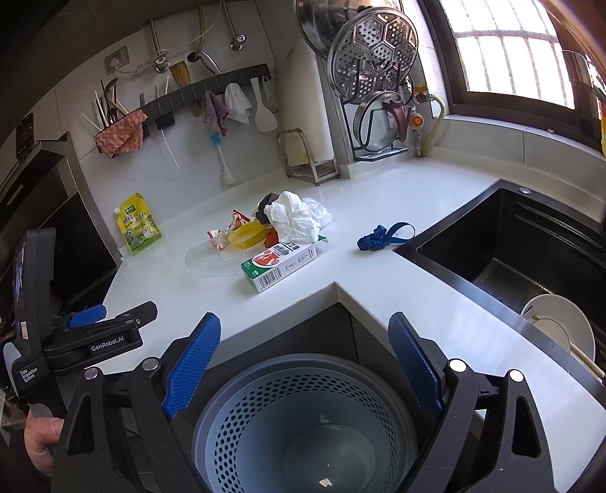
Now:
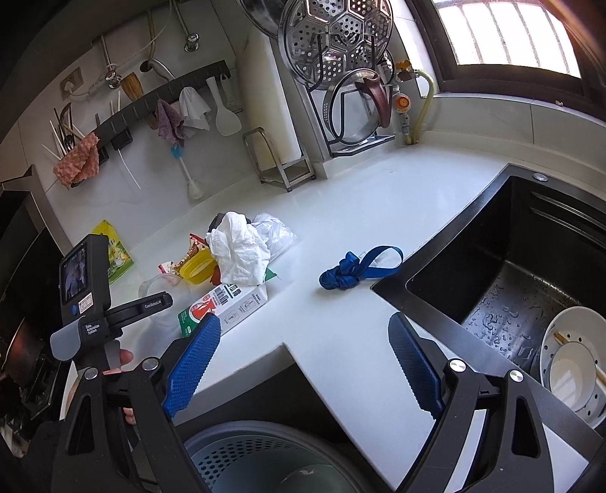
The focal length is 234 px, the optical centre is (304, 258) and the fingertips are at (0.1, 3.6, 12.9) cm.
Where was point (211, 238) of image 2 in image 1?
[271, 208]
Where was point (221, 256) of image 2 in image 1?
[280, 222]
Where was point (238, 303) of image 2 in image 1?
[297, 255]
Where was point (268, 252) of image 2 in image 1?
[319, 222]
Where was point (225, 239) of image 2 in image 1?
[284, 210]
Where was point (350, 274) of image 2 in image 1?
[380, 239]
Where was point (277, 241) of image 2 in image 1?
[321, 217]
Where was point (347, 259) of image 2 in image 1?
[379, 228]
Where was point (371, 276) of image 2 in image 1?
[393, 242]
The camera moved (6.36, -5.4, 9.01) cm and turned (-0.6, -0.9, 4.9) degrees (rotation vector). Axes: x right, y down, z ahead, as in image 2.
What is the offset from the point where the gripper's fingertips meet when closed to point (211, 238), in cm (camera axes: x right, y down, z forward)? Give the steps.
Match in image 1: (271, 208)
Lens distortion: too large to triangulate
Depth ≈ 27.3 cm
Right of the camera ≈ -11.6 cm
Down from the camera ≈ -2.5 cm
Offset = (right, down, depth) − fingertips = (-11.6, -2.5, 27.3) − (0.1, 3.6, 12.9) = (-11.7, -6.1, 14.4) cm
Is that point where the fingertips would close? no
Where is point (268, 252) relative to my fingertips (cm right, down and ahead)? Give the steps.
Match in image 1: (319, 222)
Lens distortion: small
With the camera's turn undone = (319, 222) rotated by (0.6, 0.9, -4.9) degrees = (319, 218)
Disparity in x = 319 − 268 = 51 px
Pixels from centre = 319 − 304 = 15 px
Depth = (focal length × move right − pixels from centre × move ahead) / disparity = (234 × 6.36 − 15 × 9.01) / 51 = (1488.24 − 135.15) / 51 = 1353.09 / 51 = 26.5 cm
Right of the camera = (x − centre x) × depth / focal length = (268 − 304) × 26.5 / 234 = -4.1 cm
Down from the camera = (y − centre y) × depth / focal length = (252 − 258) × 26.5 / 234 = -0.7 cm
Offset = (right, down, depth) − fingertips = (-4.1, -0.7, 26.5) − (0.1, 3.6, 12.9) = (-4.2, -4.3, 13.6) cm
Is that point where the fingertips would close? no
